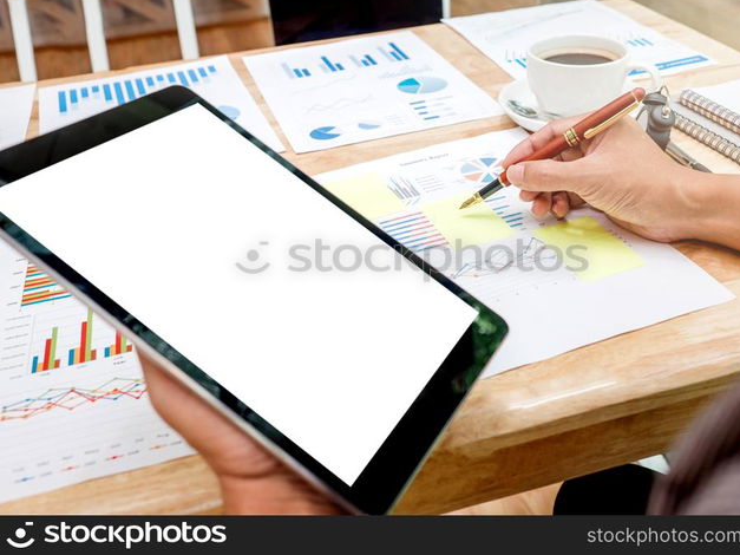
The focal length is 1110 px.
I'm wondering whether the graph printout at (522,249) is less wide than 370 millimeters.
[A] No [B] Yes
B
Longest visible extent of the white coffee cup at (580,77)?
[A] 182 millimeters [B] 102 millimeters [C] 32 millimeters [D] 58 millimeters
B
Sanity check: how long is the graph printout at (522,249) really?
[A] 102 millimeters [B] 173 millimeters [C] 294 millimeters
C
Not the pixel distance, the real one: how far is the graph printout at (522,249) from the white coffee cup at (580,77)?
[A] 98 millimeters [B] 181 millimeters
B
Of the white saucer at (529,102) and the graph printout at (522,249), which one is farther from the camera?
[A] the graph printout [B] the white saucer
B
